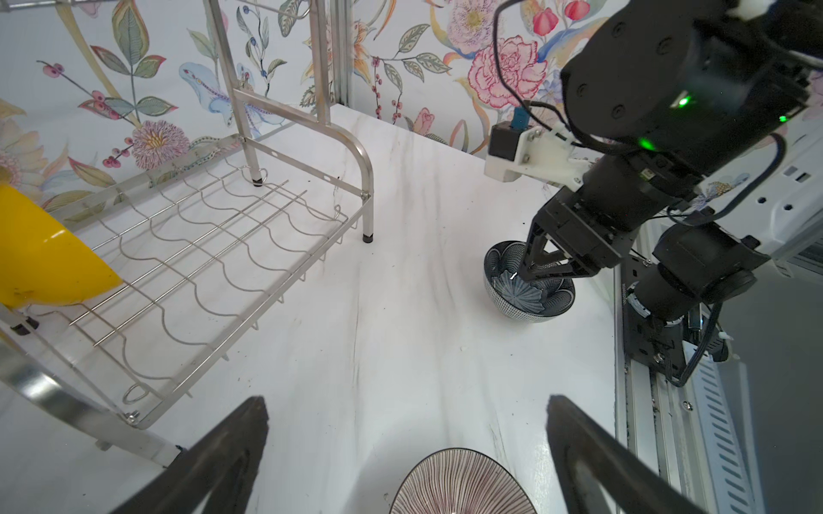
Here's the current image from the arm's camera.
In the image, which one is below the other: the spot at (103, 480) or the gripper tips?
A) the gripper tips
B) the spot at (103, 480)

B)

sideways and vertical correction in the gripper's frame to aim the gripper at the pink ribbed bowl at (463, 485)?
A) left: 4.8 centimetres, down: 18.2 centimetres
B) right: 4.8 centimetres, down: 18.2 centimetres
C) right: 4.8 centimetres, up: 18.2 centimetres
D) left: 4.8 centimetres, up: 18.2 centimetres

B)

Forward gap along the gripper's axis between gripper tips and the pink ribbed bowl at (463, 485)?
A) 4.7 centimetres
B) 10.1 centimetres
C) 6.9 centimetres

C)

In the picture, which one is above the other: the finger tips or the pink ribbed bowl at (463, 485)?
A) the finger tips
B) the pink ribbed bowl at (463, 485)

A)

